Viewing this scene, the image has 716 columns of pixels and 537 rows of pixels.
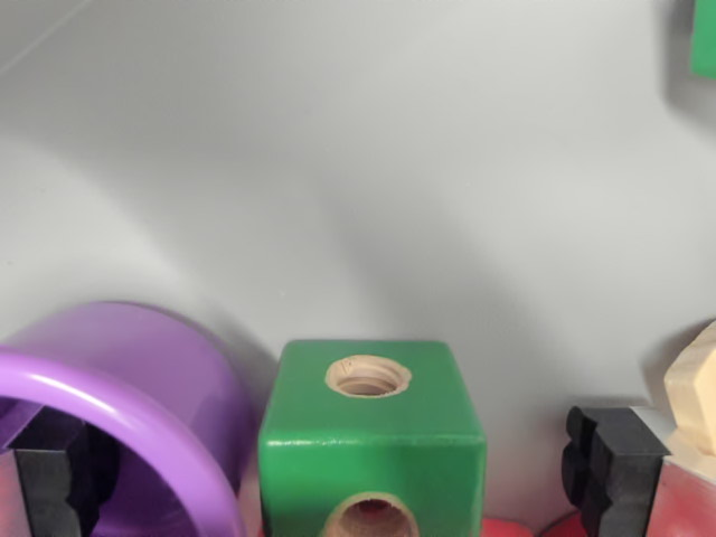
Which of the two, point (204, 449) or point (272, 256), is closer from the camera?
point (204, 449)

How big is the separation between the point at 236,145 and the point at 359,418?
0.049 metres

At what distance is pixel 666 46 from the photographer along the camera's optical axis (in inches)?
3.64

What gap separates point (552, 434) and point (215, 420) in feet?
0.221

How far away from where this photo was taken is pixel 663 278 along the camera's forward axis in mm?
104

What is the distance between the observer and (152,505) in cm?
10.9

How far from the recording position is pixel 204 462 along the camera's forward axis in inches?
2.72

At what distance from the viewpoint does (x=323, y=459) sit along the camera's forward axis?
0.079 m

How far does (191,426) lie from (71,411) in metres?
0.015

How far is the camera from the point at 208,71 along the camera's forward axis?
0.091m

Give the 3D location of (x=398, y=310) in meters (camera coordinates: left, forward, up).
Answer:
(-0.006, 0.105, -0.007)

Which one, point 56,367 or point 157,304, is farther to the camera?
point 157,304

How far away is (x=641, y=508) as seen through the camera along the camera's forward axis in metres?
0.092

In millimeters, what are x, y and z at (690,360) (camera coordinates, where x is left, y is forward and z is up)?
(-55, 97, -15)

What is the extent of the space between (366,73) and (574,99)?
0.114 feet

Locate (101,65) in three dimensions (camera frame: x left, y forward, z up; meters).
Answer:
(0.042, 0.091, 0.032)

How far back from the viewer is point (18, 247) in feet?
0.323

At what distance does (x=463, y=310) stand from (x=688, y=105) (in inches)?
2.01

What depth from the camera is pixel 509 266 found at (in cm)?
10.3

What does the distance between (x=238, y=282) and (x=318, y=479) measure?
0.039 m

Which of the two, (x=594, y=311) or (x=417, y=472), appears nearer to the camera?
(x=417, y=472)
